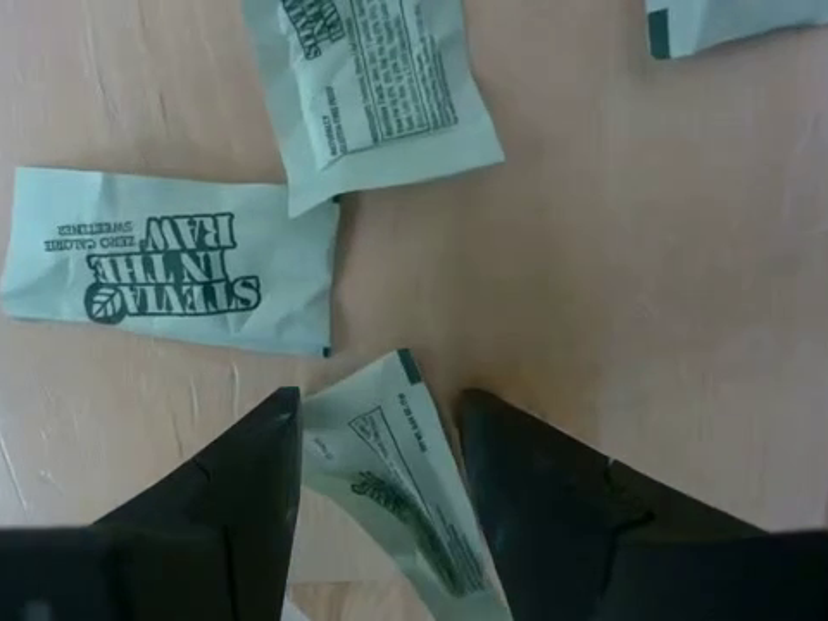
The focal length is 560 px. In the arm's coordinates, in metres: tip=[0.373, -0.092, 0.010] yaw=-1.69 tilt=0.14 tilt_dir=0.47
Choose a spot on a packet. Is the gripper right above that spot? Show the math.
Packet: at (383, 414)
Where the gripper would land: (384, 413)
Offset right in the picture ≈ -0.001 m
Offset up in the picture ≈ 0.001 m
Picture right, in the arm's axes = (cos(yaw), sin(yaw)) = (cos(-1.69), sin(-1.69)) = (-0.119, -0.993)
Picture up, in the arm's axes = (-sin(yaw), cos(yaw)) = (0.993, -0.119)
Move = offset right × picture right + offset up × picture up = -0.001 × (-0.119, -0.993) + 0.001 × (0.993, -0.119) = (0.001, 0.001) m
New position = tip + move = (0.373, -0.092) + (0.001, 0.001) = (0.374, -0.091) m
Distance to move = √(0.001² + 0.001²) = 0.001 m
Lined up (within 0.02 m)? 0.001 < 0.02, so yes
